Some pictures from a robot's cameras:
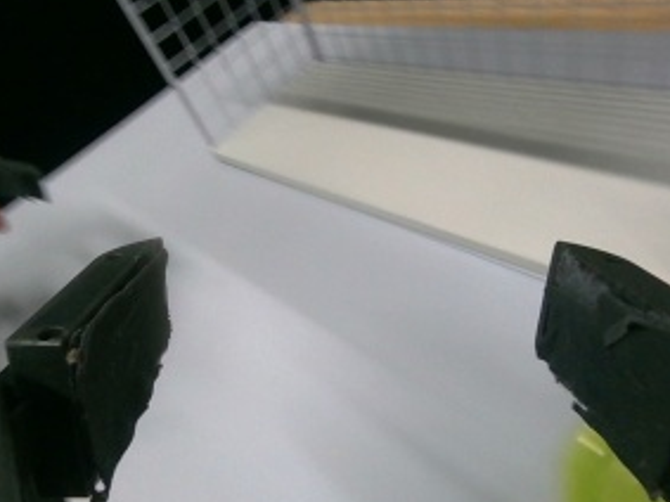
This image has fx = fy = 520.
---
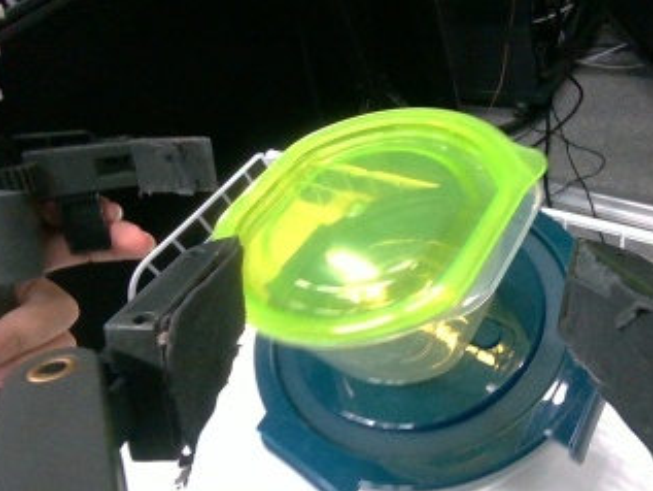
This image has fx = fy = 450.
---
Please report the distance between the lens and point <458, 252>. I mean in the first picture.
Point <458, 252> sits about 313 mm away.
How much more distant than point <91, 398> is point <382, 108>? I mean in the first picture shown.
Just about 360 mm.
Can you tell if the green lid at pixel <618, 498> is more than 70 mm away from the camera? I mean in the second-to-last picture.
Yep.
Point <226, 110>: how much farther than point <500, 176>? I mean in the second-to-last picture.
About 232 mm.
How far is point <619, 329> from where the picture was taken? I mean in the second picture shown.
I'd say 68 mm.
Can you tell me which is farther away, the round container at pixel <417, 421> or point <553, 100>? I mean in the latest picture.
Point <553, 100> is more distant.
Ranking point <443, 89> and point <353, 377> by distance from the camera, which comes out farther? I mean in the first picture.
Point <443, 89> is further away.
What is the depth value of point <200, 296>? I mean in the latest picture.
About 78 mm from the camera.
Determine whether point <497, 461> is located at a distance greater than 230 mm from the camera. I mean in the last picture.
Nope.
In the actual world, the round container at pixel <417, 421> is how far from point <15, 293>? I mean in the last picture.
The distance is about 184 mm.
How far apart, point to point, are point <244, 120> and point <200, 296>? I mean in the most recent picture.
About 1327 mm.
